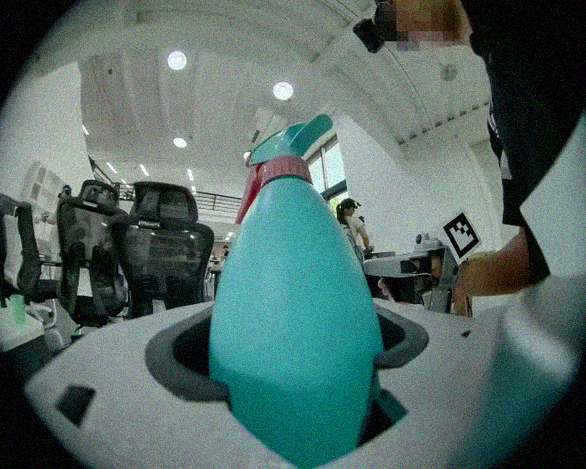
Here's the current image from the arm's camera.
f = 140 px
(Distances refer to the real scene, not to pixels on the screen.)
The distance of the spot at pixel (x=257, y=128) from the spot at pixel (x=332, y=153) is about two hundred forty-five centimetres.
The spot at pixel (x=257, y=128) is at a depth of three hundred fifty-eight centimetres.
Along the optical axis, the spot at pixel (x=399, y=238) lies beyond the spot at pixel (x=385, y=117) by sixty centimetres.
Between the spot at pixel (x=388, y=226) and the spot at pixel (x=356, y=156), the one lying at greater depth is the spot at pixel (x=356, y=156).
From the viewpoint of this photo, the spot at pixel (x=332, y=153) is three hundred eighty-eight centimetres away.
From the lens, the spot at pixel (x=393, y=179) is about two hundred four centimetres away.
